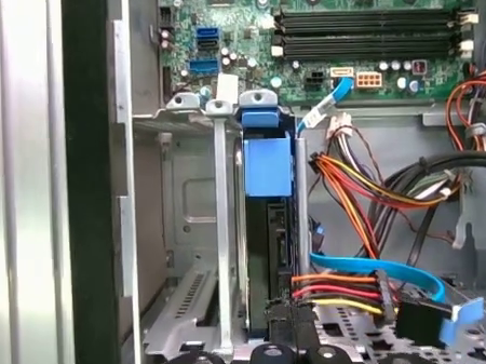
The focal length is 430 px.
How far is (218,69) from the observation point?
334 mm

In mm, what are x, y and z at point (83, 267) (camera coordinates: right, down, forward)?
(-68, 37, 188)

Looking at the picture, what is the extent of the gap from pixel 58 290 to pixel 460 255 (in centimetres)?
34.2

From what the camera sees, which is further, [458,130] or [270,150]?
[458,130]

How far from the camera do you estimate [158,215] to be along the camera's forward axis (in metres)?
0.339

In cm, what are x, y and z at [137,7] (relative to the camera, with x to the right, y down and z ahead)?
(-7.2, -11.9, 28.7)

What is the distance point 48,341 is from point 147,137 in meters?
0.208

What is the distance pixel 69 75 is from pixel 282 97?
0.186 meters

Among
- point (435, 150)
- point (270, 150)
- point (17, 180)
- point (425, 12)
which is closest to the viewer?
point (270, 150)

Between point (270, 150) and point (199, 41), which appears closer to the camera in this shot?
point (270, 150)

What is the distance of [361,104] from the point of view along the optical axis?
0.338m

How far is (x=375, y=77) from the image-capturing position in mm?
323

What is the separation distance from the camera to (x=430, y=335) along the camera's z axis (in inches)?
5.47

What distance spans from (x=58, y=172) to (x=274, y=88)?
19.6cm

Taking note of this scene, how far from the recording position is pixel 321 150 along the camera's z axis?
0.348m

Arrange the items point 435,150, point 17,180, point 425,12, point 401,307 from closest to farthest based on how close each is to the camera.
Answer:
point 401,307 < point 425,12 < point 435,150 < point 17,180

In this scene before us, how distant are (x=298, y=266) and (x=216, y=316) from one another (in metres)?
0.073

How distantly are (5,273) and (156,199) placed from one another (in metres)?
0.157

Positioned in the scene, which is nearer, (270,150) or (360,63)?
(270,150)

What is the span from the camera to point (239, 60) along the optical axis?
333 millimetres

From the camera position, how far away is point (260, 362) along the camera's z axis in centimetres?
11.3

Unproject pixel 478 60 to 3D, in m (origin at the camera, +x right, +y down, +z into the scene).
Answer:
(0.187, -0.097, 0.326)

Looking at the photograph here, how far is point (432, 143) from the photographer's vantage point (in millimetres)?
342
